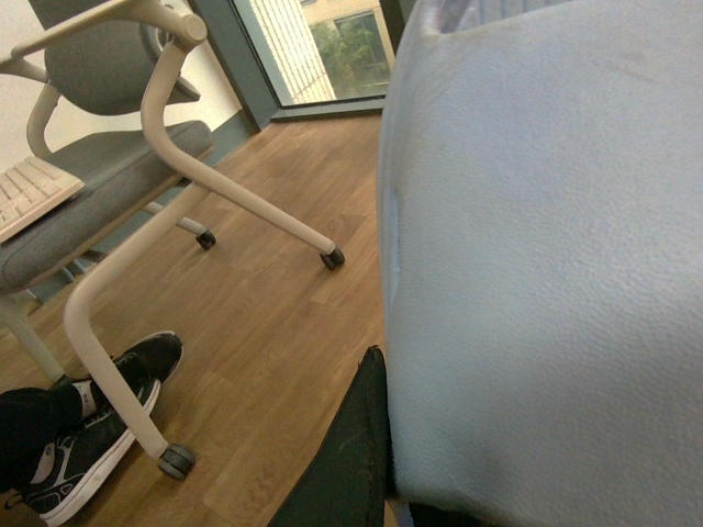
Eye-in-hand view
> distance camera the black sneaker seen at column 100, row 429
Roughly is fine. Answer in a sentence.
From where the picture was taken, the black sneaker seen at column 100, row 429 is about 752 millimetres away.
> distance camera the spot at column 491, row 441
Roughly is fine. Answer in a sentence.
The distance between the lens and the spot at column 491, row 441 is 63 millimetres.
> The spot at column 446, row 194 nearer to the lens than the spot at column 74, row 479? Yes or no?
yes
